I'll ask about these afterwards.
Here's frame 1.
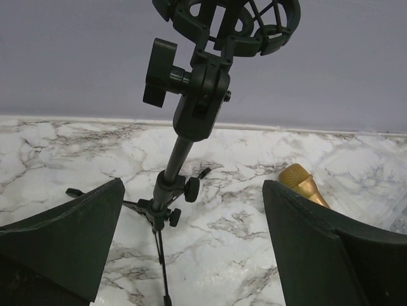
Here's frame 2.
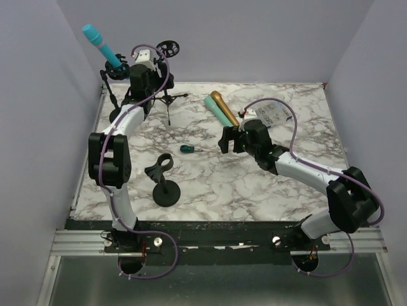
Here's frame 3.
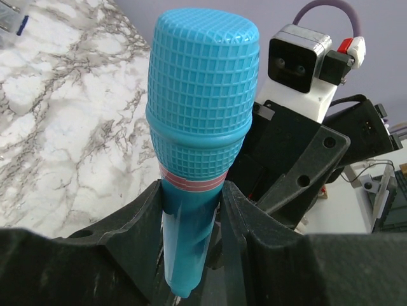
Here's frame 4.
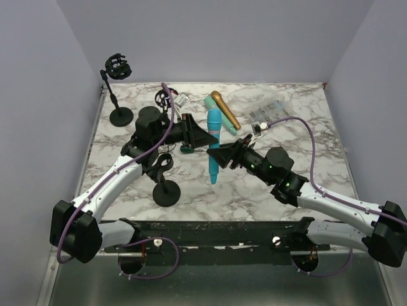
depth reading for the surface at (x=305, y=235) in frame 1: 9 centimeters
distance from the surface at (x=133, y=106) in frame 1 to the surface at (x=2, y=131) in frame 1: 18 centimeters
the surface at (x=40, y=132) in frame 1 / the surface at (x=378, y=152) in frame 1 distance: 63 centimeters
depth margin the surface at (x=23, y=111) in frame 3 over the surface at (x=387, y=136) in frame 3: 15 centimeters
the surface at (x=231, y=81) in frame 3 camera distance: 8 centimeters
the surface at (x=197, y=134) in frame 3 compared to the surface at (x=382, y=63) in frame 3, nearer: The surface at (x=197, y=134) in frame 3
